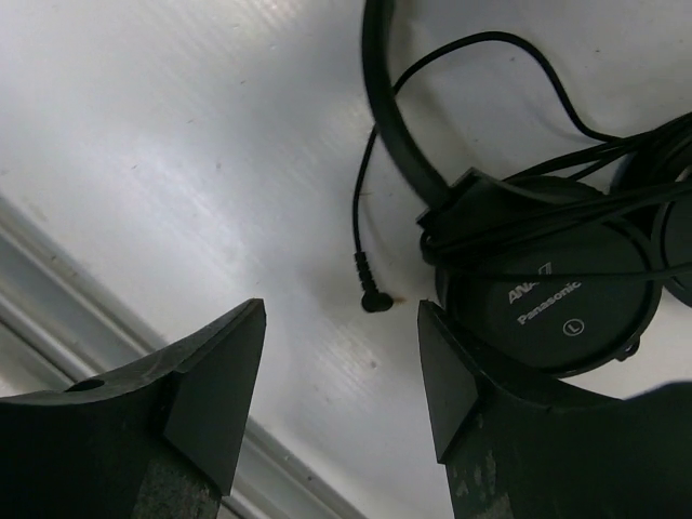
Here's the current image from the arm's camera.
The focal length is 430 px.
The spot at pixel [175, 301] or the spot at pixel [515, 74]: which one is farther away from the camera? the spot at pixel [175, 301]
The spot at pixel [435, 145] or the spot at pixel [385, 397]: which one is farther away from the camera? the spot at pixel [385, 397]
What distance separates the spot at pixel [122, 287] from the camera? In metres, please. about 0.182 meters
Please report the distance between the lens and the spot at pixel [330, 216]. In metres, please. about 0.168 meters
How far are the spot at pixel [122, 287] and the spot at pixel [362, 438] from each other? In metres, please. about 0.125 meters
